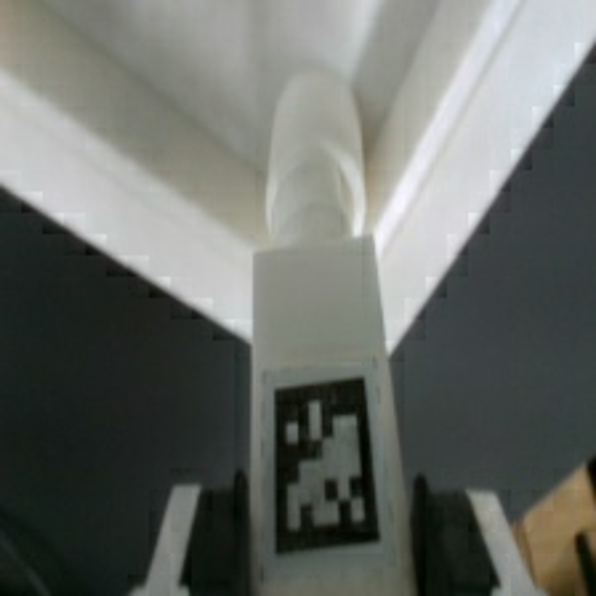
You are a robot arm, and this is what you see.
(1) Which of the surface at [43, 129] and the surface at [456, 464] is the camera farther from?
Solution: The surface at [456, 464]
(2) Work out which of the surface at [38, 105] and the surface at [118, 565] is closer to the camera.
Solution: The surface at [38, 105]
(3) What depth would a depth sensor at the camera report for the surface at [166, 137]?
Solution: 0.147 meters
(4) Now find how far the surface at [14, 118] is from the surface at [456, 464].
Solution: 0.231 meters
(5) What's the range from the camera to the surface at [51, 43]?
Solution: 0.138 meters
(6) Is the surface at [14, 118] at less than 0.2 meters from the camera? (Y/N)
Solution: Y
